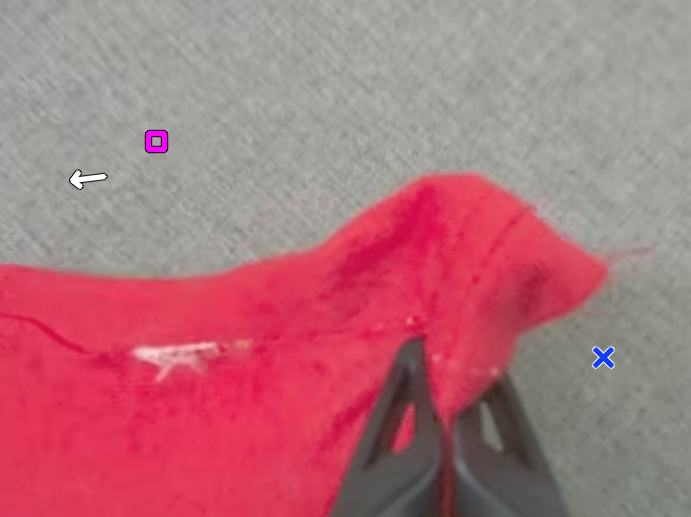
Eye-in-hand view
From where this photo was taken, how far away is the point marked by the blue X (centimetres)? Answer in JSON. {"estimate_cm": 15.3}
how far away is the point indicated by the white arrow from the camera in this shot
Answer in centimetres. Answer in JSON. {"estimate_cm": 17.3}
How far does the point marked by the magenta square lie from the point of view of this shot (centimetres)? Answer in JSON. {"estimate_cm": 17.4}
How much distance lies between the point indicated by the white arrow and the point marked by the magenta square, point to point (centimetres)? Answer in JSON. {"estimate_cm": 2.0}
